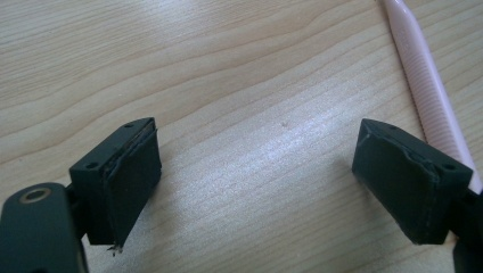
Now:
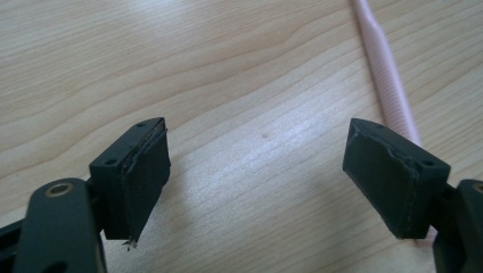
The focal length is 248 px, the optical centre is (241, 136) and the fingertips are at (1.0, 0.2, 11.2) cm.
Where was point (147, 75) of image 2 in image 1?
[159, 60]
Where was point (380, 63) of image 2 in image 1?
[410, 50]
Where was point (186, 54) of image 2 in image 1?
[200, 38]
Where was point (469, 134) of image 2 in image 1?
out of view
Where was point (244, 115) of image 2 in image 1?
[262, 102]
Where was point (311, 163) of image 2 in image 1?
[335, 154]
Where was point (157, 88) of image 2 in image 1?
[169, 73]
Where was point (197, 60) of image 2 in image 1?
[212, 45]
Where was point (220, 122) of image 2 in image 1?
[236, 109]
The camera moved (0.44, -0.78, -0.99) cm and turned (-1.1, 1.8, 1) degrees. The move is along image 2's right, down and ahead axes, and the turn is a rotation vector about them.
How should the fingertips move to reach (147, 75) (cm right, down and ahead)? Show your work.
Match in image 1: (159, 60)
Lens distortion: small
Corrected for the turn = (159, 60) rotated by (1.1, -1.8, -1) degrees = (148, 55)
Shift in y = 55 − 75 = -20 px
Pixels from centre = 55 − 136 = -81 px
Depth = (focal length × move down − pixels from centre × move ahead) ÷ shift = (248 × (-0.78) − (-81) × (-0.99)) ÷ (-20) = (-193.44 − 80.19) ÷ (-20) = -273.63 ÷ (-20) = 13.7 cm
Right of the camera = (x − centre x) × depth ÷ focal length = (147 − 241) × 13.7 ÷ 248 = -5.2 cm
Down from the camera = (y − centre y) × depth ÷ focal length = (75 − 136) × 13.7 ÷ 248 = -3.4 cm
From the fingertips = (right, down, depth) − fingertips = (-5.2, -3.4, 13.7) − (1.0, 0.2, 11.2) = (-6.2, -3.6, 2.5) cm
Is that point where the fingertips would close? no
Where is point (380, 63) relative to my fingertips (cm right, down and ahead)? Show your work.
Match in image 1: (410, 50)
Lens distortion: small
Corrected for the turn = (410, 50) rotated by (1.1, -1.8, -1) degrees = (398, 44)
Shift in y = 44 − 63 = -19 px
Pixels from centre = 44 − 136 = -92 px
Depth = (focal length × move down − pixels from centre × move ahead) ÷ shift = (248 × (-0.78) − (-92) × (-0.99)) ÷ (-19) = (-193.44 − 91.08) ÷ (-19) = -284.52 ÷ (-19) = 15.0 cm
Right of the camera = (x − centre x) × depth ÷ focal length = (380 − 241) × 15.0 ÷ 248 = 8.4 cm
Down from the camera = (y − centre y) × depth ÷ focal length = (63 − 136) × 15.0 ÷ 248 = -4.4 cm
From the fingertips = (right, down, depth) − fingertips = (8.4, -4.4, 15.0) − (1.0, 0.2, 11.2) = (7.4, -4.6, 3.8) cm
Is that point where the fingertips would close? no
